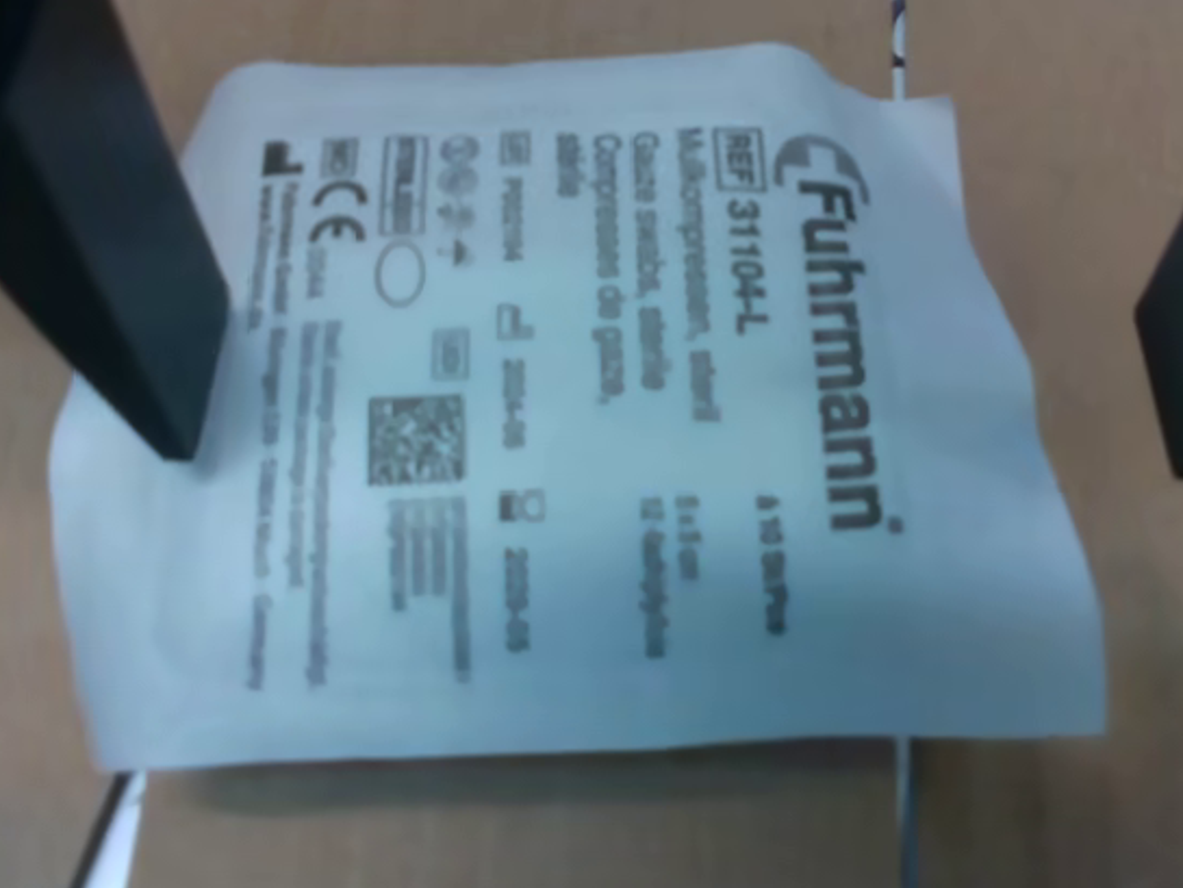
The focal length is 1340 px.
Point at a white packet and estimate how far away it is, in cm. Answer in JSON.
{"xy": [569, 402], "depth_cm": 11.7}
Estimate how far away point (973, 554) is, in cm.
11.6
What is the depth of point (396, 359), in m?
0.119
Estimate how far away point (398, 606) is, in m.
0.112
